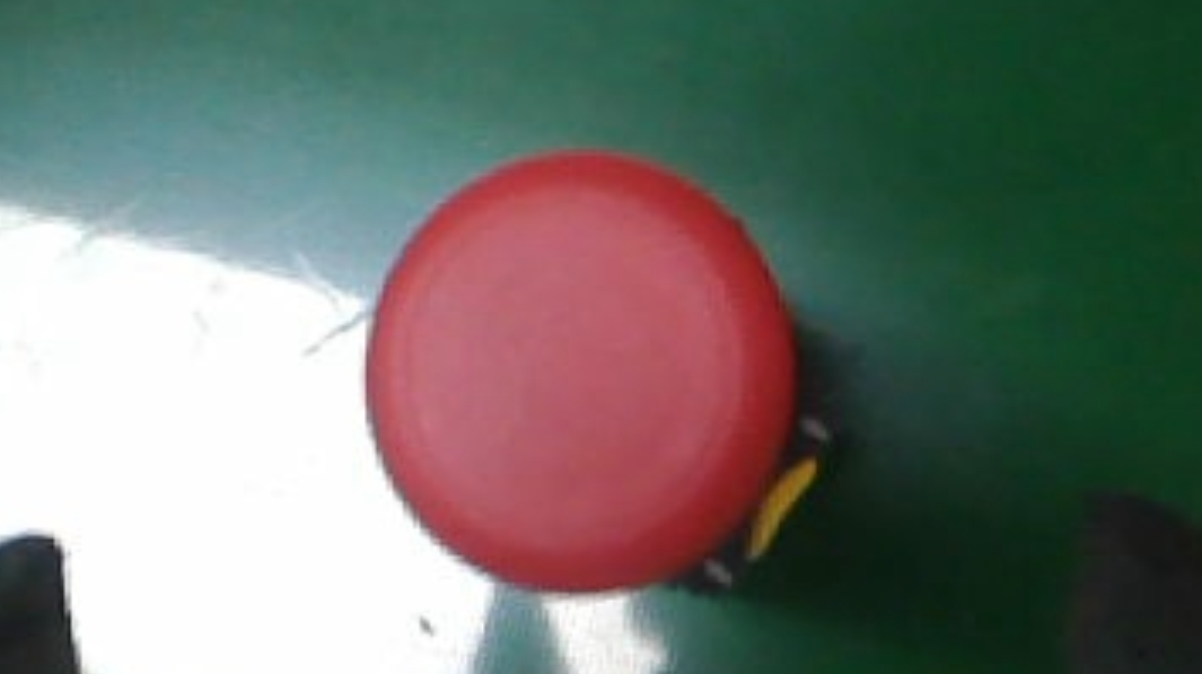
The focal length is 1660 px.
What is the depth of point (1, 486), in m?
0.23
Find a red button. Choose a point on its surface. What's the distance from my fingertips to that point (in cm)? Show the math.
Where the fingertips would meet: pixel (601, 649), depth ≈ 11.7 cm
Red button: pixel (580, 357), depth ≈ 12.7 cm
Forward = object depth - fingertip depth = 12.7 - 11.7 = 1.0 cm
Right of the fingertips ≈ -0.1 cm
Down from the fingertips ≈ -1.9 cm
Straight-line distance = sqrt(forward^2 + right^2 + down^2) = sqrt(1.0^2 + (-0.1)^2 + (-1.9)^2) = 2.1 cm
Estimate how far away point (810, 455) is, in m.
0.20
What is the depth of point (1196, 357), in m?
0.21
